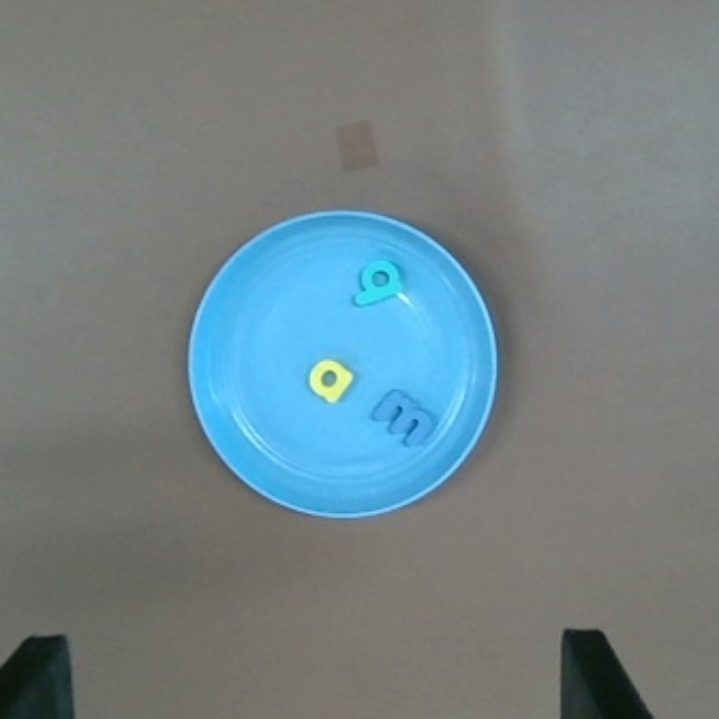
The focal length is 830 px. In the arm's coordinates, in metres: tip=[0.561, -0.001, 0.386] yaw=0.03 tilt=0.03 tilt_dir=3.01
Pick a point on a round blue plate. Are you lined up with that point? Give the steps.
Round blue plate: pixel (242, 431)
Spot straight below the gripper: (377, 380)
Error right in the image ~ -0.090 m
Error up in the image ~ -0.032 m
Image right, in the arm's axes = (cos(yaw), sin(yaw)) = (cos(0.03), sin(0.03)) = (1.000, 0.030)
Image up, in the arm's axes = (-sin(yaw), cos(yaw)) = (-0.030, 1.000)
Move = error right * image right + error up * image up = -0.090 * (1.000, 0.030) + (-0.032) * (-0.030, 1.000) = (-0.089, -0.035) m
Goal = tip + move = (0.561, -0.001) + (-0.089, -0.035) = (0.472, -0.036) m
Length of the move = sqrt((-0.089)**2 + (-0.035)**2) = 0.096 m
Lined up (within 0.02 m)? 0.096 >= 0.02, so no
